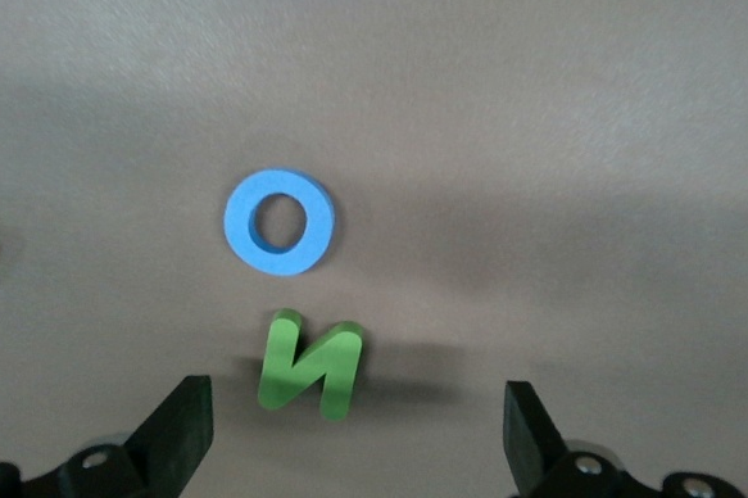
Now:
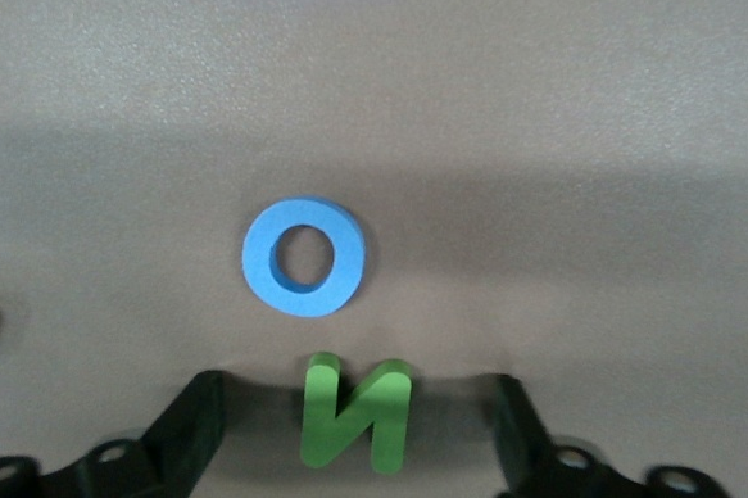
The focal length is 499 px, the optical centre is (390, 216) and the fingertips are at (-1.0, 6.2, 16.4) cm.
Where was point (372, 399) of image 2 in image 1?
[326, 354]
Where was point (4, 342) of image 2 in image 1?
out of view
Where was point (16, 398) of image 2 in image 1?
[3, 323]
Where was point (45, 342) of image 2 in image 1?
[35, 274]
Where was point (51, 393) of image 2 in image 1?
[37, 322]
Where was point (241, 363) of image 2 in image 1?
[214, 312]
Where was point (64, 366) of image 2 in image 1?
[51, 298]
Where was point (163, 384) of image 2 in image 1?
[141, 323]
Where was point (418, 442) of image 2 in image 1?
[364, 396]
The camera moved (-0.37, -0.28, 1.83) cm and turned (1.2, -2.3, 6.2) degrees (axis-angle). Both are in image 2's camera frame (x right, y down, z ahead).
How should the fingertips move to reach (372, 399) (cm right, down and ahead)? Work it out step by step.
Same point in image 1: (326, 354)
Lens distortion: small
With the camera's turn undone = (326, 354) rotated by (-1.2, 2.3, -6.2) degrees = (362, 370)
Parallax in y = 370 - 399 = -29 px
Pixels from centre = 370 - 216 = 154 px
Depth = (focal length · move down - pixels from centre · move ahead) / parallax = (499 · (-0.28) - 154 · 1.83) / (-29) = (-139.72 - 281.82) / (-29) = -421.54 / (-29) = 14.5 cm
Right of the camera = (x - centre x) · depth / focal length = (372 - 390) · 14.5 / 499 = -0.5 cm
Down from the camera = (y - centre y) · depth / focal length = (399 - 216) · 14.5 / 499 = 5.3 cm
From the fingertips = (right, down, depth) - fingertips = (-0.5, 5.3, 14.5) - (-1.0, 6.2, 16.4) = (0.5, -0.9, -1.9) cm
Between the fingers? yes
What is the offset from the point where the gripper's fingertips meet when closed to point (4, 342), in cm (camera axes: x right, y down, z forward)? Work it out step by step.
Same point in image 1: out of view, so can't triangulate
Depth by eye ≈ 14.4 cm
Right of the camera ≈ -11.3 cm
Down from the camera ≈ 3.7 cm
From the fingertips = (right, down, depth) - fingertips = (-11.3, 3.7, 14.4) - (-1.0, 6.2, 16.4) = (-10.3, -2.5, -2.0) cm
Between the fingers? no
